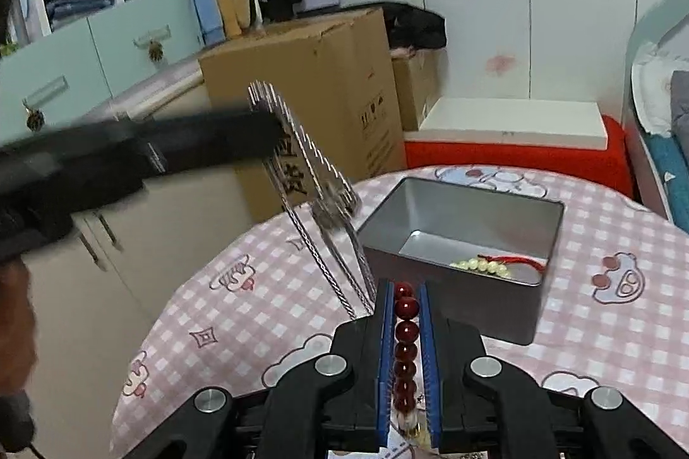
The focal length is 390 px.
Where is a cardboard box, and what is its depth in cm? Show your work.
Location: (417, 77)
Edge pixels: (414, 130), (415, 50)
Span in pixels = sqrt((415 - 414)**2 + (130 - 50)**2) = 80 px
Physical span ~ 27.0 cm
Depth = focal length * physical span / span in pixels = 390 * 27.0 / 80 = 131.6 cm
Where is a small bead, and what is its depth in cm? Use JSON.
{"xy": [406, 331], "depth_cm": 11.4}
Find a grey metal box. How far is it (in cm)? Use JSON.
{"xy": [431, 223], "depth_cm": 36.6}
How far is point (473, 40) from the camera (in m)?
1.371
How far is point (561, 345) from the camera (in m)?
0.256
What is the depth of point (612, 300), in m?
0.278
